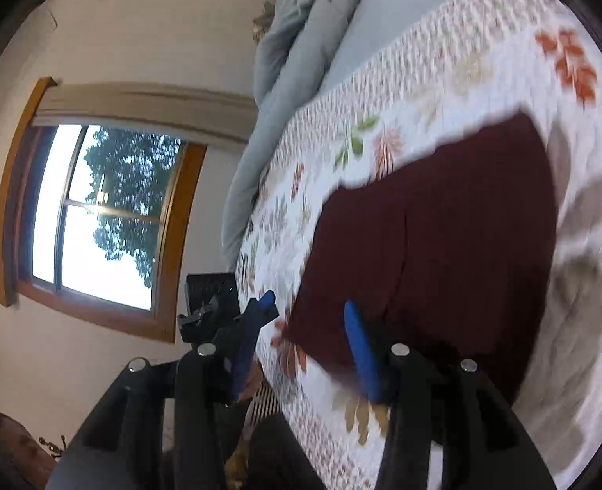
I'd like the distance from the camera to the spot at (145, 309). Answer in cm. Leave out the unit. 143.6
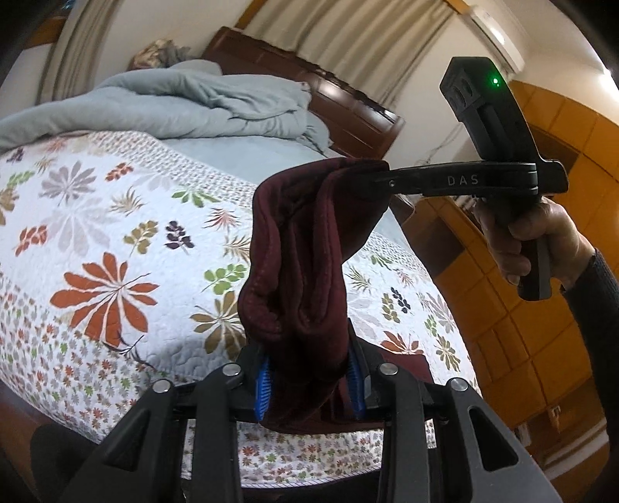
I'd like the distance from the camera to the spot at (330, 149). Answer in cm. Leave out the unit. 177.0
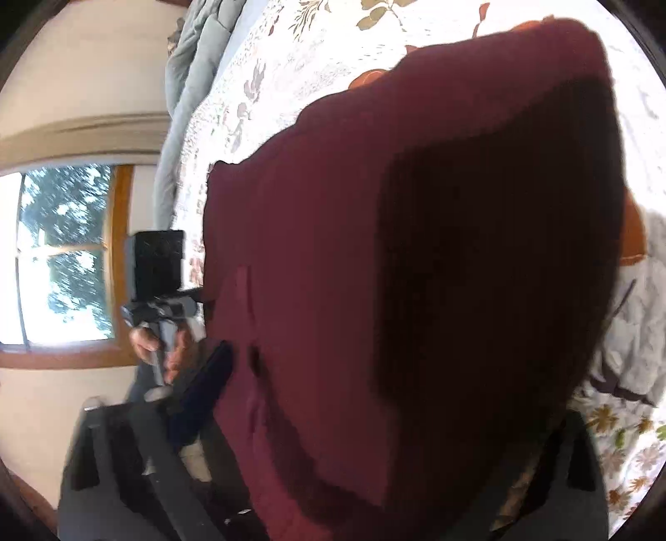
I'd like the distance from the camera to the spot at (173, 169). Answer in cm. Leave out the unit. 87.2
